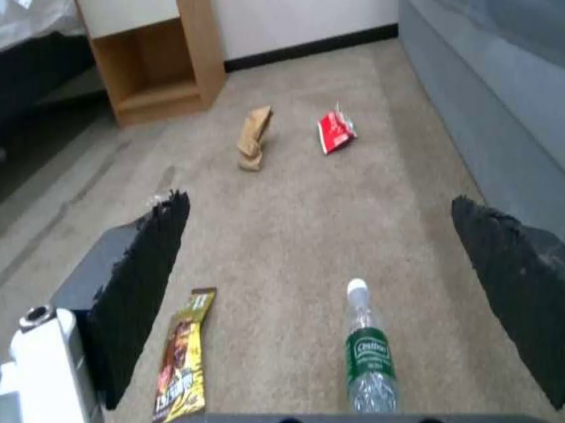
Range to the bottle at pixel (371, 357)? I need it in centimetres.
Looks like 38.5 centimetres.
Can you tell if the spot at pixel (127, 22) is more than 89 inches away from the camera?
no
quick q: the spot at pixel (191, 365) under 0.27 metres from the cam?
no
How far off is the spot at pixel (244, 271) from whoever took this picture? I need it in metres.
Somewhere near 0.641 metres.
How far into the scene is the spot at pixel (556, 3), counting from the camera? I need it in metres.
About 0.348 metres.
